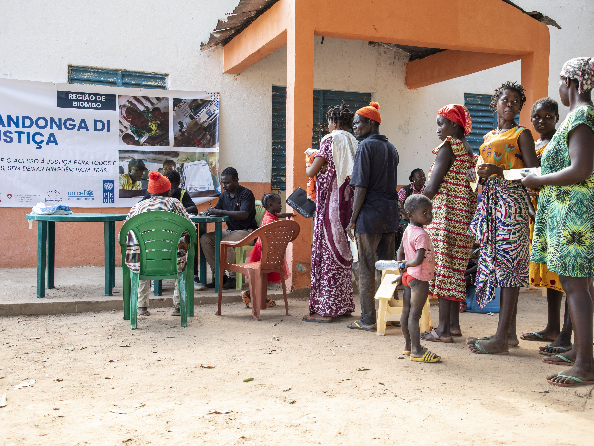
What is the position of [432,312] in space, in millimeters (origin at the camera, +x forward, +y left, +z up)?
(5377, -1403, -928)

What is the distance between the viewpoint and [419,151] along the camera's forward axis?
884 cm

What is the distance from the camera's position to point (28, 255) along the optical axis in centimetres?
694

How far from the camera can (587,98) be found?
3.05m

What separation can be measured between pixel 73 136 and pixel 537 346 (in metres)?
6.12

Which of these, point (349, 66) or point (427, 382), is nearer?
point (427, 382)

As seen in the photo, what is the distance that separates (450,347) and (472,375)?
658 millimetres

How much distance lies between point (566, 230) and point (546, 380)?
0.90 m

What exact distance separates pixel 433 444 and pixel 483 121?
7.75m

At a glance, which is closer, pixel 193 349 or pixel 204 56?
pixel 193 349

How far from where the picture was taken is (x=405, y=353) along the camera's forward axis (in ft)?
11.9

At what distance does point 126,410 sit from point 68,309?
2665 millimetres

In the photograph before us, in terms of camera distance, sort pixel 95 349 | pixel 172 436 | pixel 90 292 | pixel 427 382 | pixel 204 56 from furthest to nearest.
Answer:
pixel 204 56 > pixel 90 292 > pixel 95 349 > pixel 427 382 > pixel 172 436

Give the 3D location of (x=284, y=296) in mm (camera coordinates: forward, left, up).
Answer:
(4776, 116, -678)

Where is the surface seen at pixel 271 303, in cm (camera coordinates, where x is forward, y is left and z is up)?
(540, 27, -84)

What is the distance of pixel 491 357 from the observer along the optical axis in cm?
359

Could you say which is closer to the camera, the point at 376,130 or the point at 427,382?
the point at 427,382

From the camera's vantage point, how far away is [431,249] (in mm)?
3416

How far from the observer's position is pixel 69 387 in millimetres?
2969

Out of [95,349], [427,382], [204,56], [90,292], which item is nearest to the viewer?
[427,382]

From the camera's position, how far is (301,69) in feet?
17.7

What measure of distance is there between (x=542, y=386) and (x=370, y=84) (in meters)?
6.38

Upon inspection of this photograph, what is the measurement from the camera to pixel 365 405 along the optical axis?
2709 millimetres
